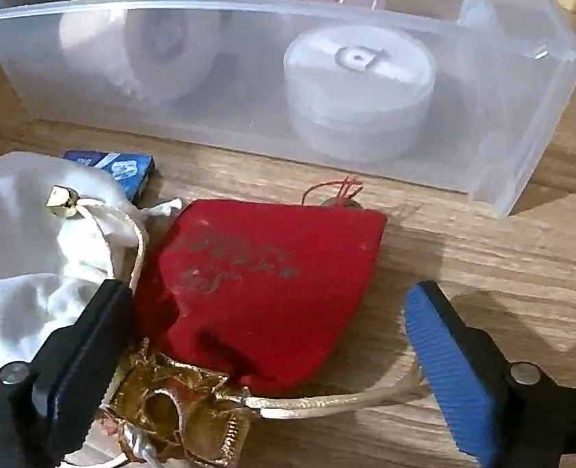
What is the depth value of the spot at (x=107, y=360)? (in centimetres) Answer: 8.9 cm.
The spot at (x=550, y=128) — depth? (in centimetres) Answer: 11.6 cm.
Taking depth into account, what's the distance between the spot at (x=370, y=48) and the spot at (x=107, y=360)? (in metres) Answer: 0.111 m.
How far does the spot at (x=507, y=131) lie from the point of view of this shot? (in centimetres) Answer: 12.7 cm.
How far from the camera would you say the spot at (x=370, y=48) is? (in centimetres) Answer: 11.6 cm.
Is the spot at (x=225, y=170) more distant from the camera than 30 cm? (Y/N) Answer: N.
